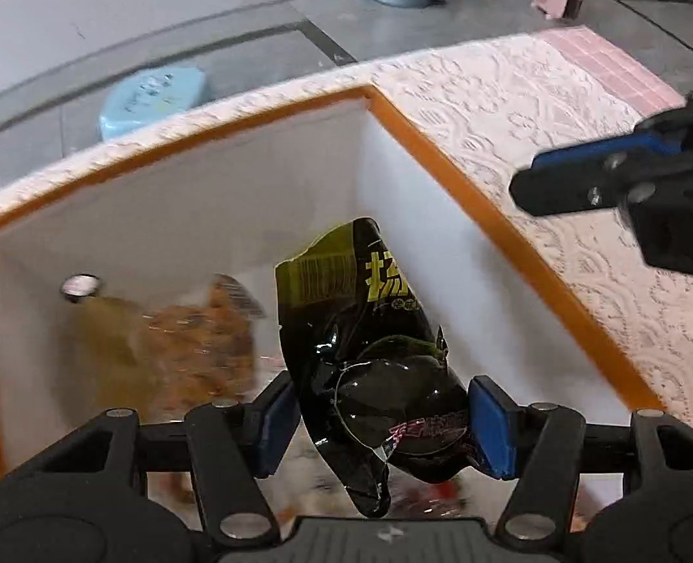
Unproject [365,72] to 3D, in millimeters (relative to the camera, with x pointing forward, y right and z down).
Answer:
(461, 17, -211)

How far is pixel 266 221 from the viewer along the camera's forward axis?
282 mm

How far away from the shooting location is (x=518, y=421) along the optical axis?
10.1cm

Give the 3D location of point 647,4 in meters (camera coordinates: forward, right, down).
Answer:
(1.856, 1.527, -1.440)

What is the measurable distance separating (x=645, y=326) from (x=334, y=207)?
0.23 m

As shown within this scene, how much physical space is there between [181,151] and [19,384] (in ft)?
0.43

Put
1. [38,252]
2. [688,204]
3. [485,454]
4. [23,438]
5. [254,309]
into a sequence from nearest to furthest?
[688,204]
[485,454]
[23,438]
[38,252]
[254,309]

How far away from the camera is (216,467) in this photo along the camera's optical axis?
0.08 meters

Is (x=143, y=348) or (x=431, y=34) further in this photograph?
(x=431, y=34)

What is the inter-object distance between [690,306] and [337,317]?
1.043 ft

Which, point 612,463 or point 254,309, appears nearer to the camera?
point 612,463

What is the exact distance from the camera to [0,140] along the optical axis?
1.05 meters

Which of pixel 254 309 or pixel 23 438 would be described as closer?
pixel 23 438

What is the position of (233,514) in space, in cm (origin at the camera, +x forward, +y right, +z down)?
(6.5, -1.7, 3.5)

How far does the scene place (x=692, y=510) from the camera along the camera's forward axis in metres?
0.05

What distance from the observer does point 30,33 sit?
109.1 centimetres

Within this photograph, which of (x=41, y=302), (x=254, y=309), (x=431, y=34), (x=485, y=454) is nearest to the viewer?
(x=485, y=454)

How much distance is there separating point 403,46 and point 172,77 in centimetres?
71.6

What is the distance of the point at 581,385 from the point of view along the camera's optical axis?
0.578ft

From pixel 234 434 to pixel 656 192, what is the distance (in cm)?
10.3

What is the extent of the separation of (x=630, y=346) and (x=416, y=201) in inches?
7.21

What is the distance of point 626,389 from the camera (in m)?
0.15

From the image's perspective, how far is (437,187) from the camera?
219mm
